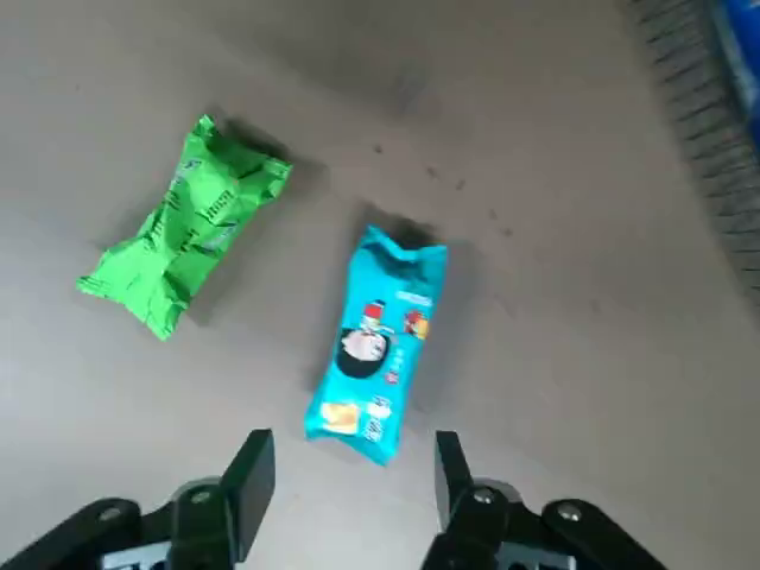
Input: How far should the end effector advance along its axis to be level with the teal-blue chips bag near (374, 346) (millimetres)?
Output: About 101 mm.
Input: how far left or right do the fingers have to go to be in line with the teal-blue chips bag near (374, 346)
I need it in millimetres.
Output: 4 mm right.
Input: Sideways and up-down adjustment to point the claw at the green chips bag near (185, 255) (millimetres)?
Output: 96 mm left / 60 mm up.
Input: How far ahead of the fingertips, along the gripper's axis, is the green chips bag near (185, 255) (millimetres)?
Output: About 96 mm.
